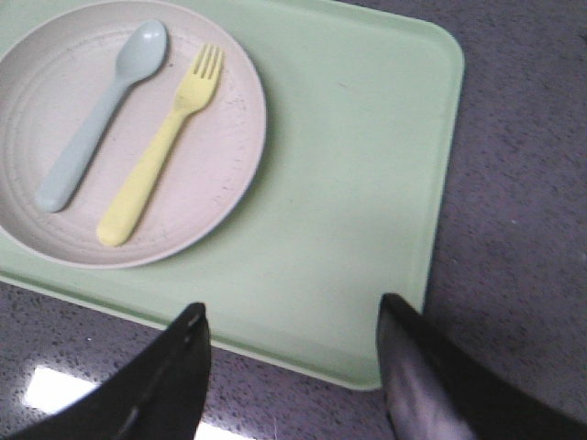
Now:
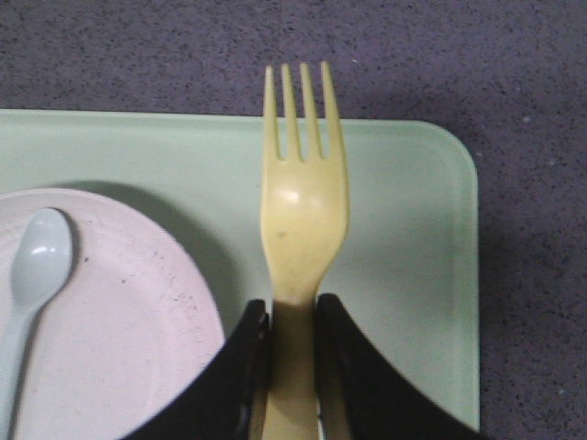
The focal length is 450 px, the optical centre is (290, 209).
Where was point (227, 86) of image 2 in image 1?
out of view
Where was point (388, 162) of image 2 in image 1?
[402, 50]
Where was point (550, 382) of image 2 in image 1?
[489, 218]
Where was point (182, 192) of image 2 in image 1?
[249, 38]
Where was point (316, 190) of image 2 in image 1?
out of view
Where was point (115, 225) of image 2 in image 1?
[200, 41]
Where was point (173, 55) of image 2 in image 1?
out of view
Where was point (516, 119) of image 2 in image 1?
[500, 44]
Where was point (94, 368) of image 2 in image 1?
[159, 134]
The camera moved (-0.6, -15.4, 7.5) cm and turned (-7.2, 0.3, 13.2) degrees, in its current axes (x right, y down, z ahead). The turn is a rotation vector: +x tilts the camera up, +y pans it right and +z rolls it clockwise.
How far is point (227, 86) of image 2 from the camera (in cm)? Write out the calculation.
Match in image 1: out of view, so can't triangulate
Depth: about 27.1 cm
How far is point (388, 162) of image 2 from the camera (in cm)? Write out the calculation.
Match in image 1: (402, 50)
Lens distortion: small
With the camera's turn undone = (402, 50) rotated by (7.2, -0.3, -13.2) degrees = (358, -39)
Disparity in y = -39 - 162 = -201 px
Pixels from centre = -39 - 209 = -248 px
Depth = (focal length * move down - pixels from centre * move ahead) / disparity = (450 * (-15.4) - (-248) * 7.5) / (-201) = (-6930 - (-1860)) / (-201) = -5070 / (-201) = 25.2 cm
